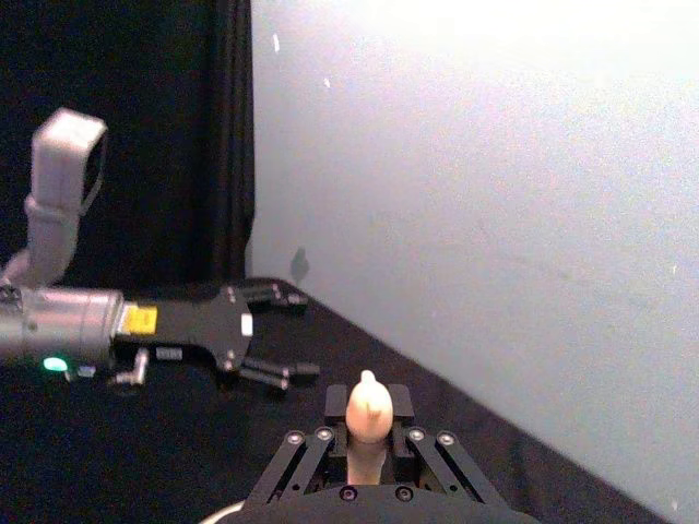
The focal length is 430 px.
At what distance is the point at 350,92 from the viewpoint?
65.0 cm

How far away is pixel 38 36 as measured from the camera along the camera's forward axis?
72.2 cm

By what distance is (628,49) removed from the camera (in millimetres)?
357

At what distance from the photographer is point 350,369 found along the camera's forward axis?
55.4cm

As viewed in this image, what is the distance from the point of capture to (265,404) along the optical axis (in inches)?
18.36

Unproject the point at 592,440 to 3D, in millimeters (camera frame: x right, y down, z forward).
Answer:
(238, 173, 414)

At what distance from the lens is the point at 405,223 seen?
23.12 inches

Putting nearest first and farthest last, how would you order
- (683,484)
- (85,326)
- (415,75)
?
(85,326)
(683,484)
(415,75)

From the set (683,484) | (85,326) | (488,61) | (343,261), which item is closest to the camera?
(85,326)

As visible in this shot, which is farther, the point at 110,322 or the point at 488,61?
the point at 488,61

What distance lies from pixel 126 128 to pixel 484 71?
0.682 meters

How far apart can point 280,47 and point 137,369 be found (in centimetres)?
69.3

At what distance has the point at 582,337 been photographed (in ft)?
1.354

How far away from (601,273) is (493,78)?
0.232 metres

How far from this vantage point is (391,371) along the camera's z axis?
0.555 meters

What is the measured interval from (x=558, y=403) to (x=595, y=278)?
13.7 centimetres

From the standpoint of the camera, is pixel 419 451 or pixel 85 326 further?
pixel 85 326

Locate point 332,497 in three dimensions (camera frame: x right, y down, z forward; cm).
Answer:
(-0.3, 5.3, 9.6)

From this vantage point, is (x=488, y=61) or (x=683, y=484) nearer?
(x=683, y=484)

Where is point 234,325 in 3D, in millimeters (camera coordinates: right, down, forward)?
(-88, 50, 334)

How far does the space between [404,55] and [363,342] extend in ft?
1.302

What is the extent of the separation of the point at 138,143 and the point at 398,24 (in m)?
0.563

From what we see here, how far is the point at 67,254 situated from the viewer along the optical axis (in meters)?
0.265
